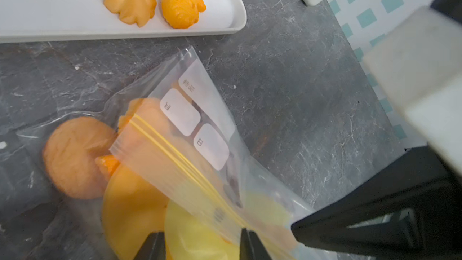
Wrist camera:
Would a leftward move of the gripper carry it toward the flower-shaped cookie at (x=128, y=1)?
=> yes
Gripper should back off from the flower-shaped cookie. Down or up in the image?
=> down
